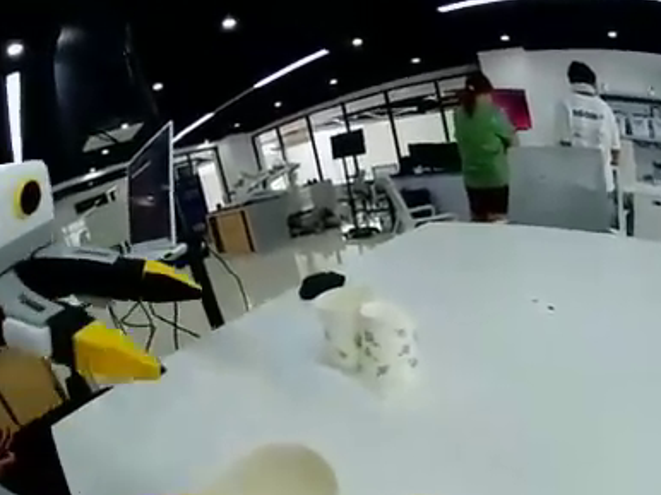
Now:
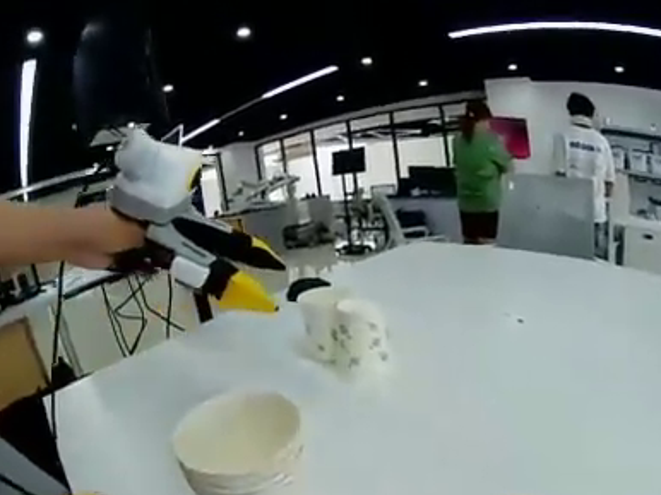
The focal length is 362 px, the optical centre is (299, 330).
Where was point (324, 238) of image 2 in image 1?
[329, 223]
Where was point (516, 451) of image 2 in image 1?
[563, 466]
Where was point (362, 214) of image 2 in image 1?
[365, 196]
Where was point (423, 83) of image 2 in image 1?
[416, 60]
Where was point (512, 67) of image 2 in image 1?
[505, 38]
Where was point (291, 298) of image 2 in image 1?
[306, 298]
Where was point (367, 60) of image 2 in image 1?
[357, 41]
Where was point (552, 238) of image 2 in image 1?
[564, 211]
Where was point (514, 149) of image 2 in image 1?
[517, 121]
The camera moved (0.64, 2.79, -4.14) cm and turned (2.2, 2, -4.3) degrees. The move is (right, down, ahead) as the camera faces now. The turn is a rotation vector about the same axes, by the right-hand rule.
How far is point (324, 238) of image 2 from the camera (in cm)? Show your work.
Same point in image 1: (329, 223)
Lens distortion: small
With the camera's turn undone = (329, 223) rotated by (-2.2, -2, 4.3) degrees = (323, 240)
Parallax in y = 240 - 238 = 2 px, too small to triangulate
Estimated depth ≈ 520.9 cm
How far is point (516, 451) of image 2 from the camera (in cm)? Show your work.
Same point in image 1: (563, 466)
Lens distortion: too large to triangulate
Estimated depth ≈ 26.3 cm
